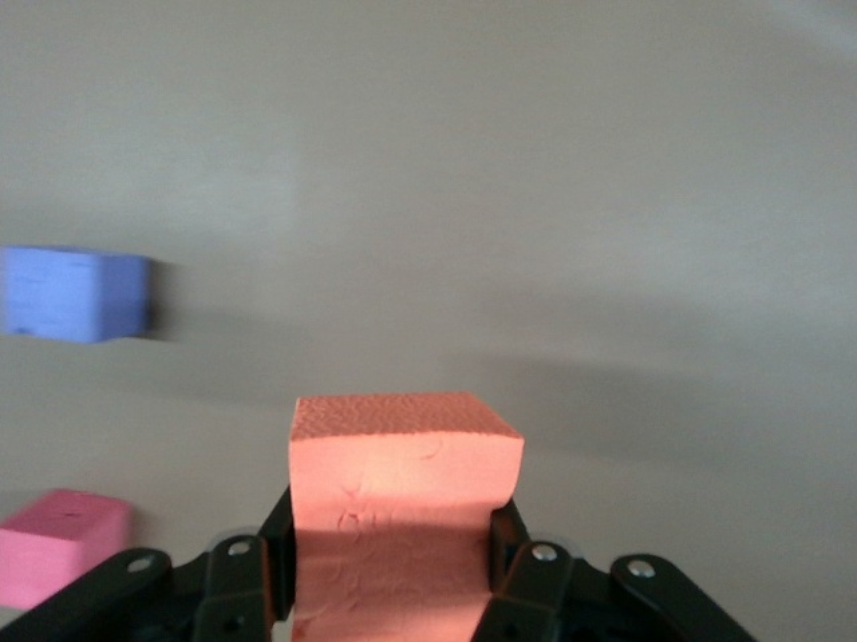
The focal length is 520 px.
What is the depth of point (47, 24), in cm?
36.5
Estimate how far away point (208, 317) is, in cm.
39.5
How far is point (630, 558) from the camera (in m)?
0.110
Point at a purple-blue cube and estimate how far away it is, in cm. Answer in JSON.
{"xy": [82, 294], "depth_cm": 33.4}
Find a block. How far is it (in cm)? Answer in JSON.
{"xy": [60, 535], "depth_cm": 36.5}
